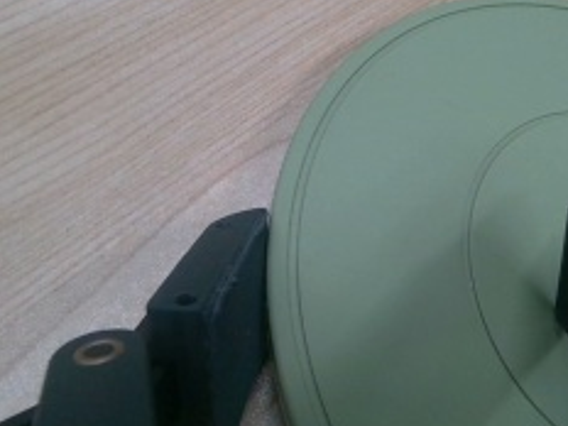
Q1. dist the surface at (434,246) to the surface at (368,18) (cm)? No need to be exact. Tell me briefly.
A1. Straight-line distance, the surface at (434,246) to the surface at (368,18): 8 centimetres.

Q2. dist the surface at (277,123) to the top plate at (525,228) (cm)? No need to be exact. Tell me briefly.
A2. Straight-line distance, the surface at (277,123) to the top plate at (525,228): 6 centimetres.

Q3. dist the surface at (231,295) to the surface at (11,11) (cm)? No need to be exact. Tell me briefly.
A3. Straight-line distance, the surface at (231,295) to the surface at (11,11): 10 centimetres.

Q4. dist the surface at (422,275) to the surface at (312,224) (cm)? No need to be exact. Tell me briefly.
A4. Straight-line distance, the surface at (422,275) to the surface at (312,224): 2 centimetres.

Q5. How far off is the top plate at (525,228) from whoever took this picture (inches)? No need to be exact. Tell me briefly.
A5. The depth of the top plate at (525,228) is 4 inches.

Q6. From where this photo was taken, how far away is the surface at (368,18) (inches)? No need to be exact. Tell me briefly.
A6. The surface at (368,18) is at a depth of 6 inches.

